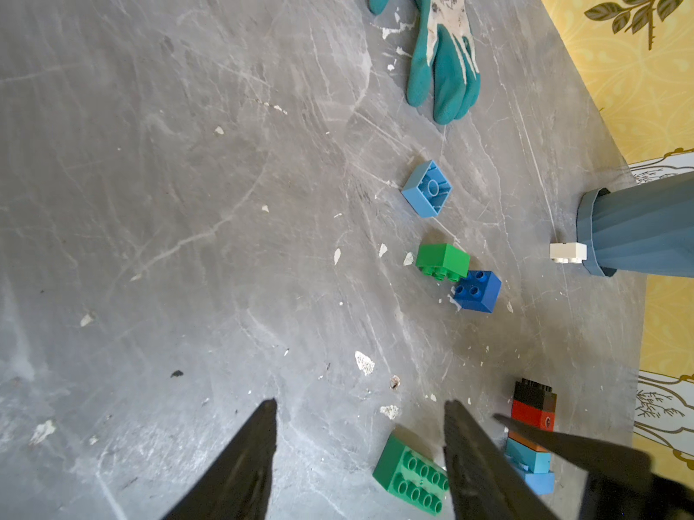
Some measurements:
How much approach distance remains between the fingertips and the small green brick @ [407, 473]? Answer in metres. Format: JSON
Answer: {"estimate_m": 0.064}
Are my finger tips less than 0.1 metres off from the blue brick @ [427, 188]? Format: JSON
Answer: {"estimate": false}
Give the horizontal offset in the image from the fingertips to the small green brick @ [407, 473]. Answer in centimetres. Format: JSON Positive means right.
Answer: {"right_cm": 3.9}
